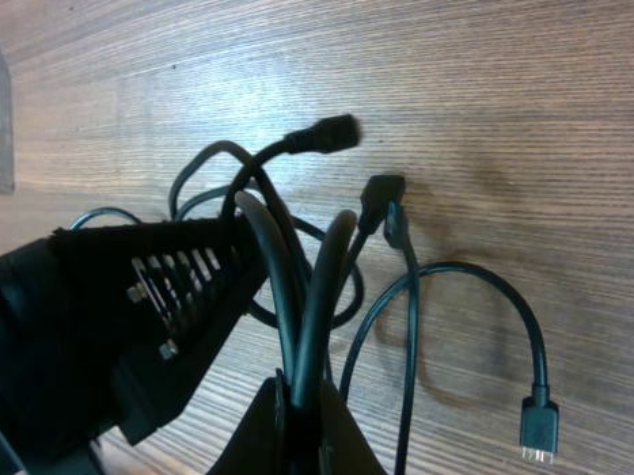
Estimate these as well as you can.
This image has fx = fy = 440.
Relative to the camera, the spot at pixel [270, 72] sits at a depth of 30 cm.
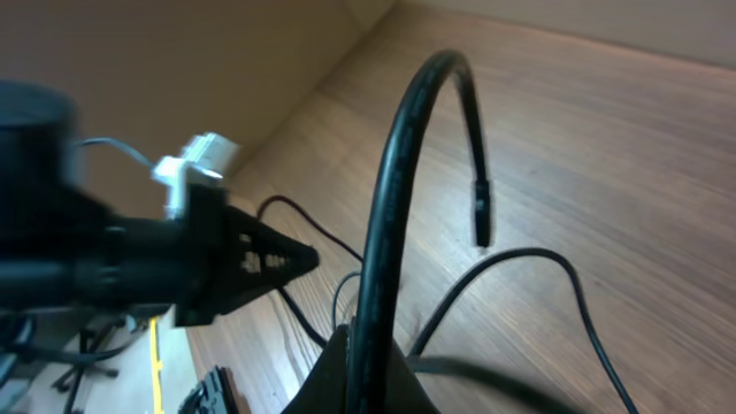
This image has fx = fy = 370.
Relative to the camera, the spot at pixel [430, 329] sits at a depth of 45 cm.
